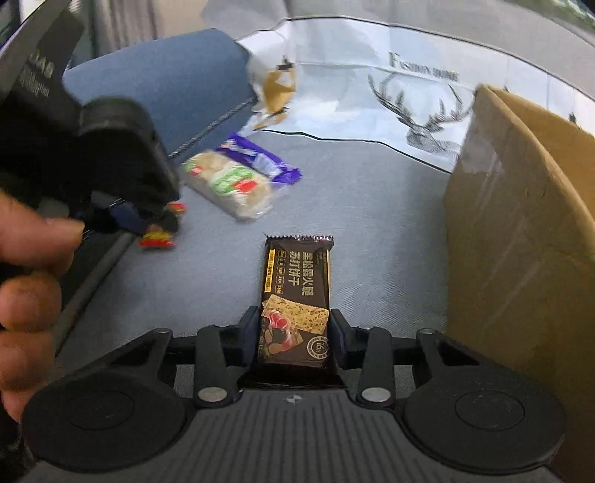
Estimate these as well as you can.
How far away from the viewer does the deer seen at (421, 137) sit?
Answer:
approx. 361 millimeters
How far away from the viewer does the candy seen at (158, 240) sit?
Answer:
approx. 211 millimeters
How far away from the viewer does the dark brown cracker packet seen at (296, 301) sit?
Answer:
approx. 142 millimeters
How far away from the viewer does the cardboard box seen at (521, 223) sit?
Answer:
approx. 101 millimeters
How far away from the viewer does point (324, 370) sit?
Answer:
approx. 114 millimeters
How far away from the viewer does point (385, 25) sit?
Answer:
approx. 337 millimeters
